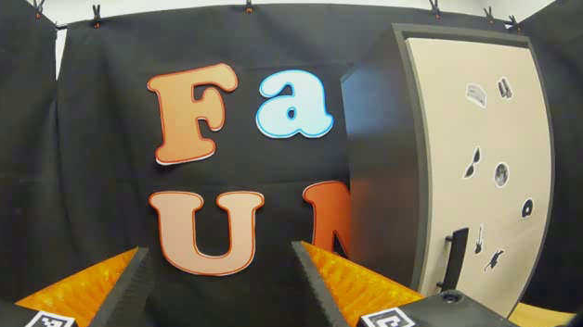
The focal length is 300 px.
Point 74,220 farther than point 393,77 by? I need it in m.
Answer:
0.242 meters
How far does point 233,225 lie from the point of view of this shot? I need it in m.
Answer:
0.813 meters
I'd like the distance from the camera to point 139,123. I need it in m.
Answer:
0.798 meters
In this image, is point 84,165 over 0.33 meters away from the camera? Write 1 for yes and 0 for no.
Answer:
1
Camera distance of point 356,50? I need it in m.
Answer:
0.923 meters
Let me know the depth of point 44,74. I need it in m.
Answer:
0.619 meters
